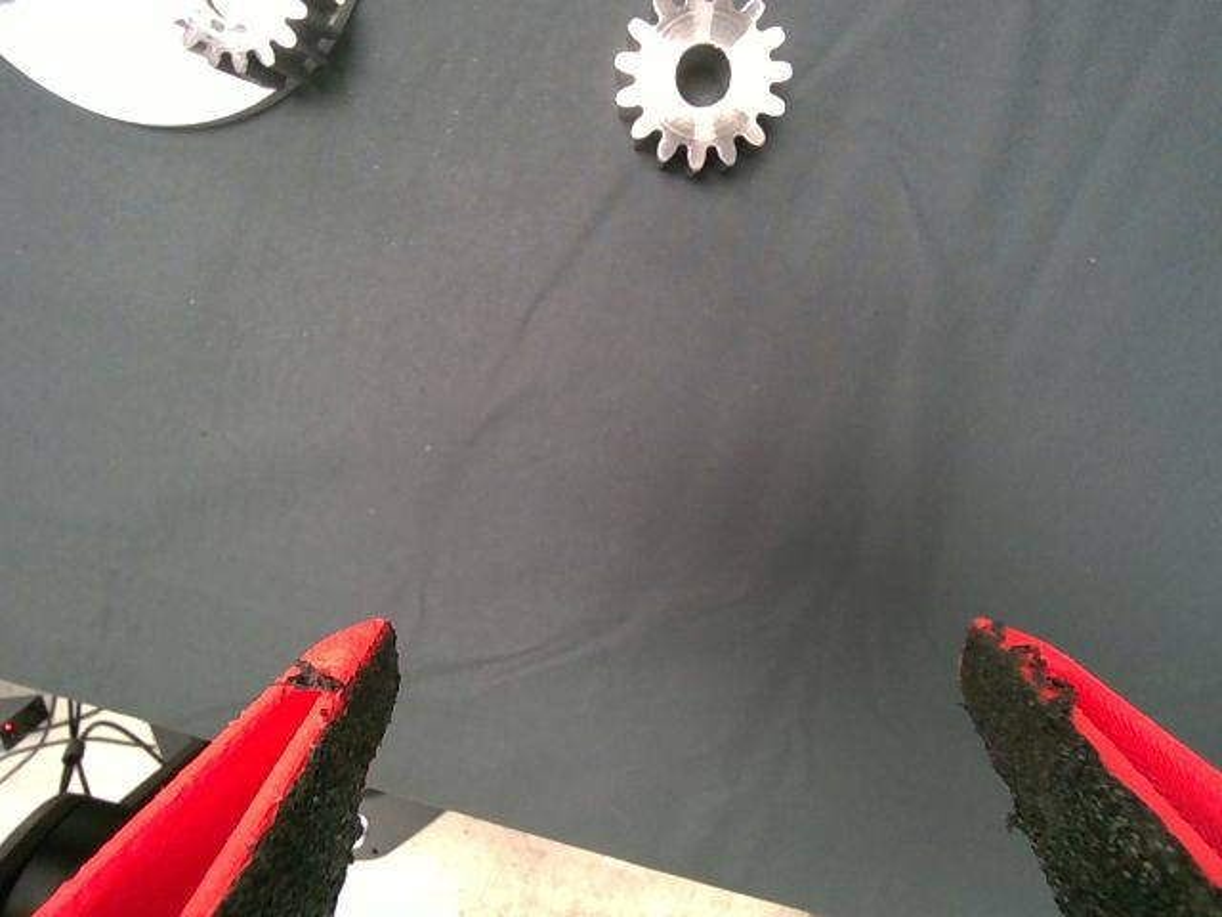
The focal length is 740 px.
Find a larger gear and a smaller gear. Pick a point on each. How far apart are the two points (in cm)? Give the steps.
Larger gear: pixel (694, 27), depth ≈ 20.6 cm
Smaller gear: pixel (273, 42), depth ≈ 20.7 cm
Gap in the image plane ≈ 12.0 cm
Depth gap = 20.7 - 20.6 = 0.1 cm
Straight-line distance = sqrt(gap in the image plane^2 + depth gap^2) = sqrt(12.0^2 + 0.1^2) = 12.0 cm
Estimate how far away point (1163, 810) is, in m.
0.07
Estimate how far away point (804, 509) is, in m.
0.27
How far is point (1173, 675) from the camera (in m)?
0.29
